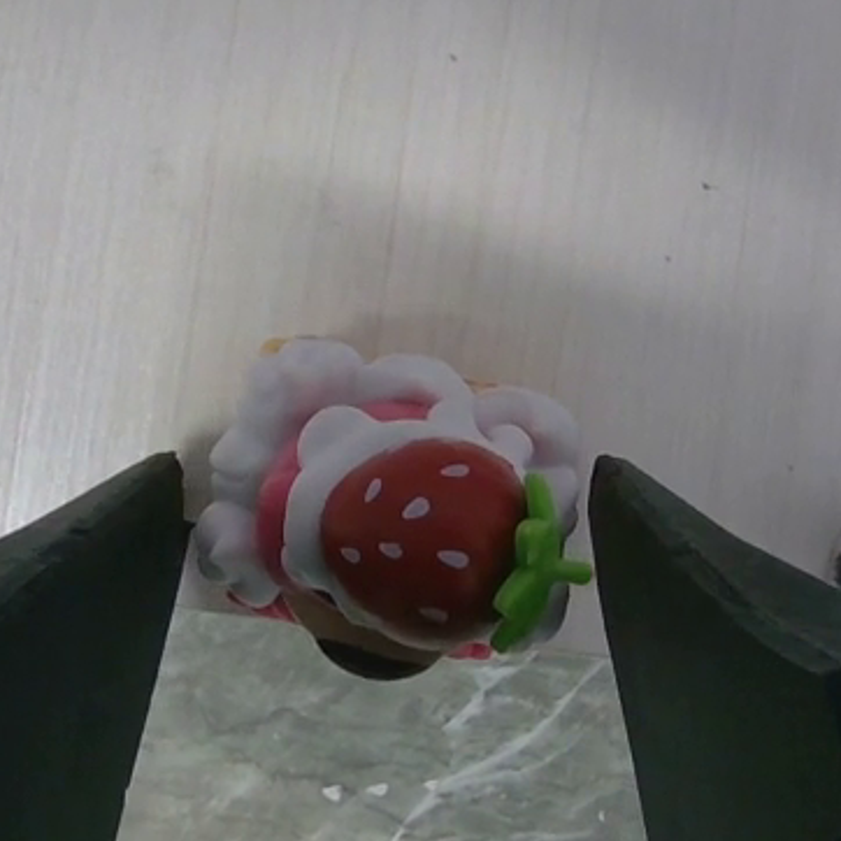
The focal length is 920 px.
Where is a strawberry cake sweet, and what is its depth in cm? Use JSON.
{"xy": [391, 512], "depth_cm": 10.2}
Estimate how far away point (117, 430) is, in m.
0.152
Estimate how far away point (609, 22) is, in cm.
15.8
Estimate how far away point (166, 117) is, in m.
0.152
